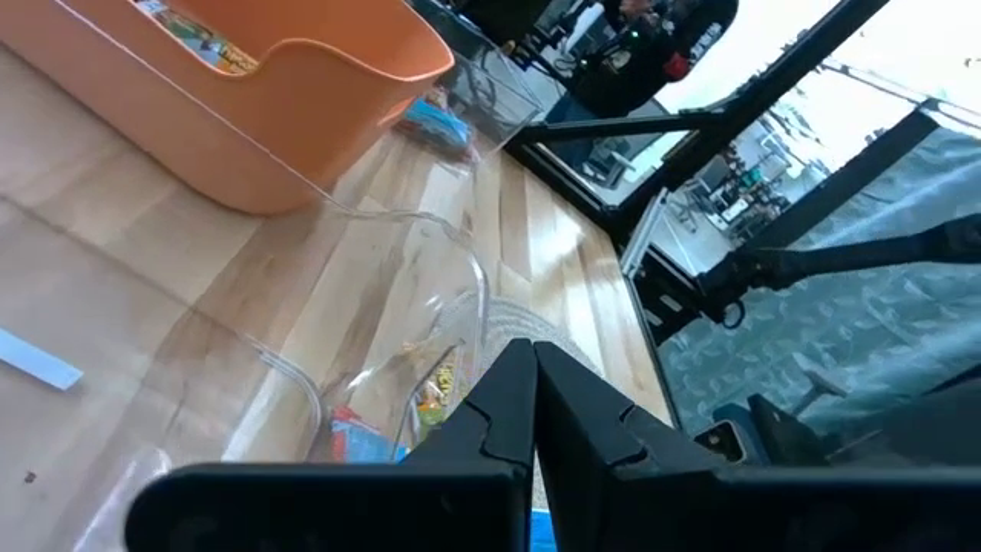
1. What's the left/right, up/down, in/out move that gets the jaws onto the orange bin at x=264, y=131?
left: 12.0 centimetres / up: 4.2 centimetres / forward: 14.7 centimetres
